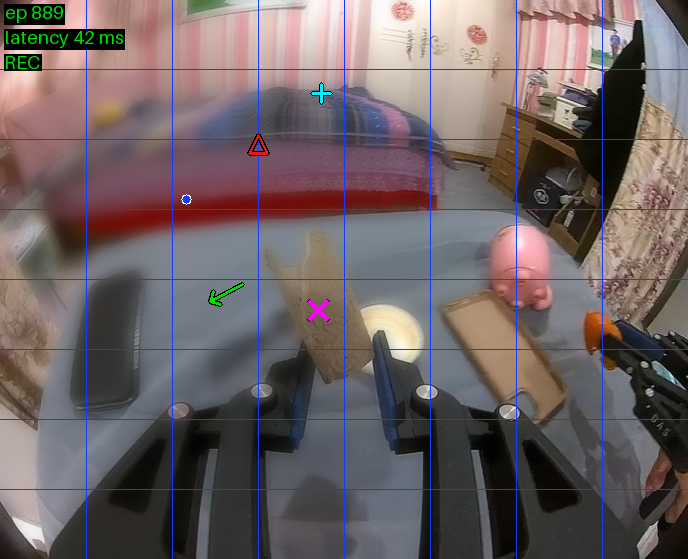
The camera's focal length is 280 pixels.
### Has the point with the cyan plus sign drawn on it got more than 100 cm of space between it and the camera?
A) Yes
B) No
A

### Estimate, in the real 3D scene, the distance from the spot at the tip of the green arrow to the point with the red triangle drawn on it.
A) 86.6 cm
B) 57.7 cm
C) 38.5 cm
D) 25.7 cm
A

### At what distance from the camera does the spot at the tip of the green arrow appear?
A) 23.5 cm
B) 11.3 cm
A

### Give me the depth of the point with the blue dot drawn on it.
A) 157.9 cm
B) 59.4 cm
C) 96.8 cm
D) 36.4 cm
C

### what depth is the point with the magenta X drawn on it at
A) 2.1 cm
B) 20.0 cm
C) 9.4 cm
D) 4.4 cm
C

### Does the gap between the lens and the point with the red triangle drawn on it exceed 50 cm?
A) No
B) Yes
B

